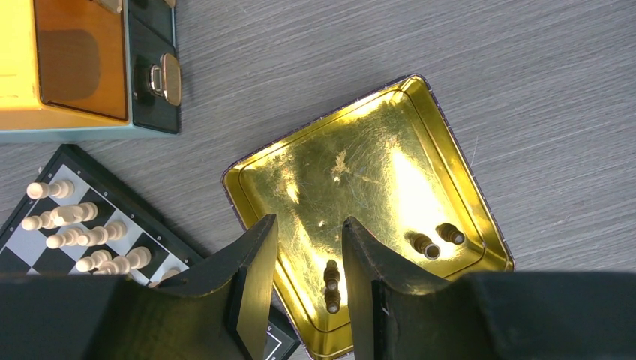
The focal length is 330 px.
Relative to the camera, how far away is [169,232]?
289mm

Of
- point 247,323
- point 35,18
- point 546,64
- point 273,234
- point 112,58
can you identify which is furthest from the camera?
point 546,64

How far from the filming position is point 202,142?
299mm

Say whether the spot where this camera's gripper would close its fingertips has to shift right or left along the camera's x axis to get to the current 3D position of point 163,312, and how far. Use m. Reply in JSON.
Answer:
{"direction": "left", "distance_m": 0.017}

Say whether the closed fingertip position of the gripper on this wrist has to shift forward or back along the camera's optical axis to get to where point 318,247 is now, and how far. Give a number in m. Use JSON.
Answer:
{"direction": "forward", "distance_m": 0.144}

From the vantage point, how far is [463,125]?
0.932 ft

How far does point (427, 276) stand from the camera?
79mm

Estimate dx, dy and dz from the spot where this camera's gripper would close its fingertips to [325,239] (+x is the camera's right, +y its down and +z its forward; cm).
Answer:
(1.4, 3.2, 14.3)

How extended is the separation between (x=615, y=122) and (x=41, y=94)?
409 mm

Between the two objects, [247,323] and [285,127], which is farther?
[285,127]

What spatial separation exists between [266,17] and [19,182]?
0.286m

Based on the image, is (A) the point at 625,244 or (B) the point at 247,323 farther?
(A) the point at 625,244

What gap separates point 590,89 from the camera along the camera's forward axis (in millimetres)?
276

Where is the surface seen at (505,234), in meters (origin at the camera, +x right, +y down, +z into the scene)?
(0.170, 0.045, 0.285)

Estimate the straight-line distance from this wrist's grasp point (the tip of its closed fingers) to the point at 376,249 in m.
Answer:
0.054

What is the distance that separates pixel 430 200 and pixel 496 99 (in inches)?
4.16

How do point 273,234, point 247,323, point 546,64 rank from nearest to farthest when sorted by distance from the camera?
point 247,323, point 273,234, point 546,64

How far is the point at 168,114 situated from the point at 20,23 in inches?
4.95

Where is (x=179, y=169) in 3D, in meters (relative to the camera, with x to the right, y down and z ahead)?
(-0.125, -0.014, 0.301)

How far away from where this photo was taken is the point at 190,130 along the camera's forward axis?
0.300 m

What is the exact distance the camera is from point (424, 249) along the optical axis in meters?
0.261

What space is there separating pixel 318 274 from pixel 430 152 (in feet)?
0.482

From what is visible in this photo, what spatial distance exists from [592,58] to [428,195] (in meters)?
0.182

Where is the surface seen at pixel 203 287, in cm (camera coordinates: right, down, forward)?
(-2.3, 2.2, 6.9)

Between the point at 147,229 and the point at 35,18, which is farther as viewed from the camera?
the point at 147,229

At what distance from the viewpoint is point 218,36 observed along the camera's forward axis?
0.966ft

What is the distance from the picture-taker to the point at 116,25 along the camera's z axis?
0.211 metres
